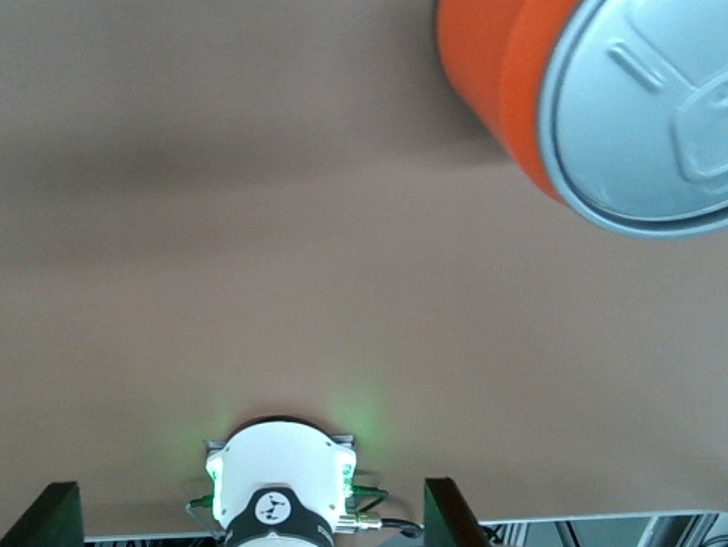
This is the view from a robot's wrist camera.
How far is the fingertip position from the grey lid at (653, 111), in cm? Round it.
The fingertips are 26 cm from the grey lid at (653, 111).
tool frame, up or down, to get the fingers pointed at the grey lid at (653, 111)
To aim directly at the grey lid at (653, 111), the end effector must shift, in its own frame, up.
